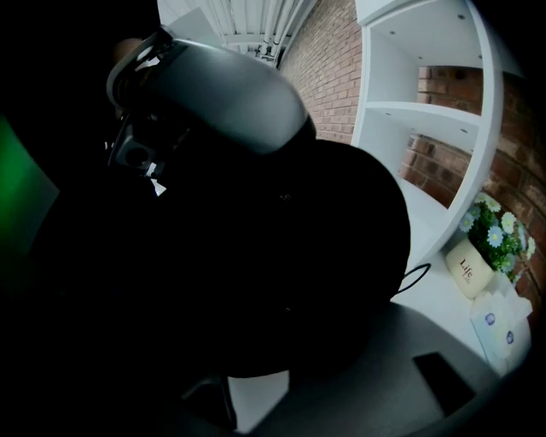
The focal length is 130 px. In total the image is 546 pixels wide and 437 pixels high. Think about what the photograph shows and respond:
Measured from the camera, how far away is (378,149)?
284mm

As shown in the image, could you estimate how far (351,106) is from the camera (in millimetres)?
578

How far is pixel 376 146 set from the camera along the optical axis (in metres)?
0.278

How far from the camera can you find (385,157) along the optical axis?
297mm

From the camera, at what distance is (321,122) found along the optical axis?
95.6 cm

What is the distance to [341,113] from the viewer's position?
678 millimetres

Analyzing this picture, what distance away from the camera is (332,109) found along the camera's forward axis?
767 mm
